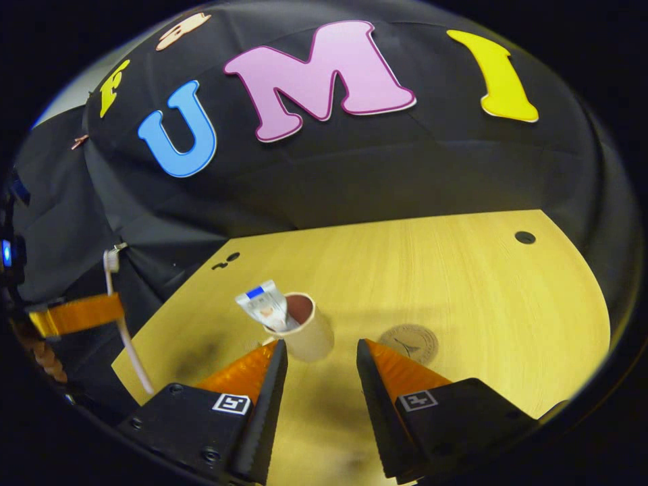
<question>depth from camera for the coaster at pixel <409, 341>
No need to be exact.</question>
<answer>approx. 26 cm</answer>
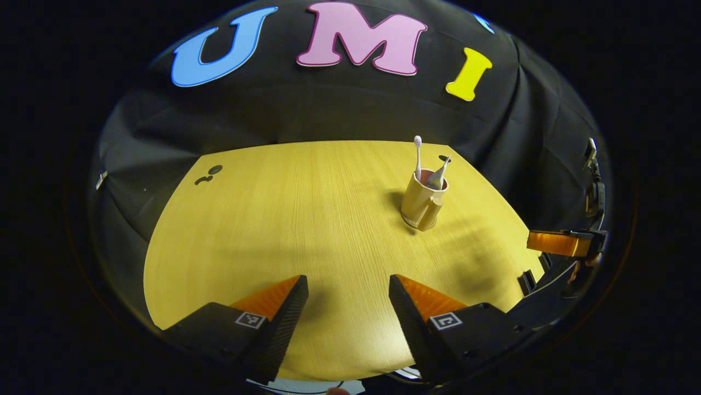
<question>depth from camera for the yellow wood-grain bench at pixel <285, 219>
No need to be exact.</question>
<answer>approx. 33 cm</answer>
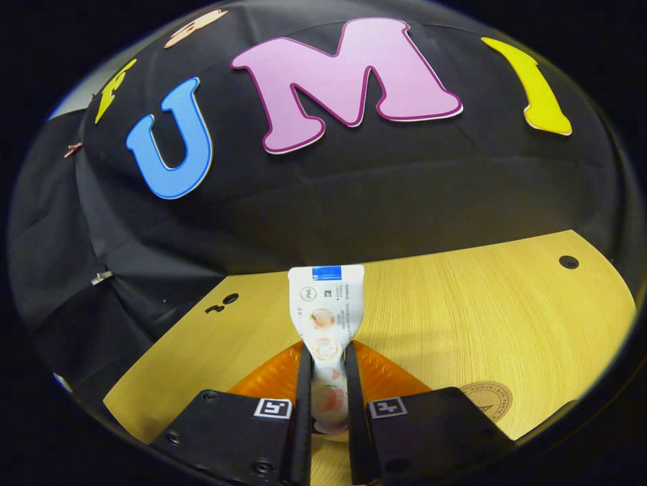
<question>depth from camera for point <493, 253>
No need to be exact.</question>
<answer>approx. 36 cm</answer>
